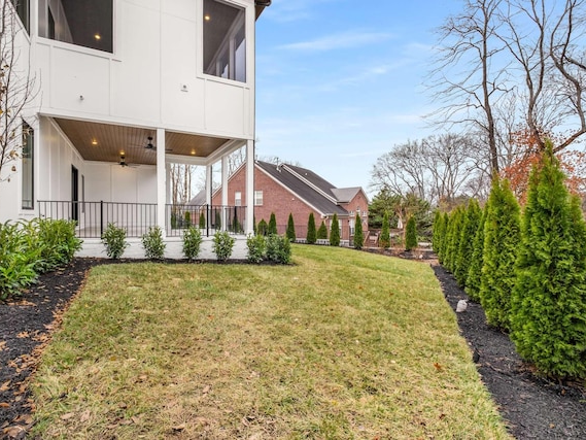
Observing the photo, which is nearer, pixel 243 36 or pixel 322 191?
pixel 243 36

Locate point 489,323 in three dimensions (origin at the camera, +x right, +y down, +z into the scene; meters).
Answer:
(2.71, 1.42, 4.69)

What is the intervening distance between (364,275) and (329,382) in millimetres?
5203

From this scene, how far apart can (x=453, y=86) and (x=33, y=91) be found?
1419cm

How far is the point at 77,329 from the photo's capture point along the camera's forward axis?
11.3ft

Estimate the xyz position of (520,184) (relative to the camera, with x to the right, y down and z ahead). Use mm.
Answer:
(8370, -1289, 12583)

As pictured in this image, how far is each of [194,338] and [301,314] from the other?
1.60 meters

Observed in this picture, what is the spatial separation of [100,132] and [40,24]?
2.40 m

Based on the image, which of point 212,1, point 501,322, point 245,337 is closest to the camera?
point 245,337

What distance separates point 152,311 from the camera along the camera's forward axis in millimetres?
4204

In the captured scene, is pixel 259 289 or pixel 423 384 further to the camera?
pixel 259 289

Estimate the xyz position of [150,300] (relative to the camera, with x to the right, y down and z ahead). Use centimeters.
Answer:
(-199, 112, 460)

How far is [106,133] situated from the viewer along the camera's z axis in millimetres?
8209

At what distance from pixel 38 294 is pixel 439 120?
14789mm

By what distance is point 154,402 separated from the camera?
245 cm

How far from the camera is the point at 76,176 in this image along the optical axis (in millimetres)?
10180

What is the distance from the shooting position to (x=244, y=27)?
839 cm

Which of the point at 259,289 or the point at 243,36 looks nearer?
the point at 259,289

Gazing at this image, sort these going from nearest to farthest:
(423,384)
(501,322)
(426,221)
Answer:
(423,384), (501,322), (426,221)

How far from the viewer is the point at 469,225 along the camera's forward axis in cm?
767

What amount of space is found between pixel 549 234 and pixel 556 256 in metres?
0.22

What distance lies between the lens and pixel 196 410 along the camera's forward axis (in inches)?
95.2

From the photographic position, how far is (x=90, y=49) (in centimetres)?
668
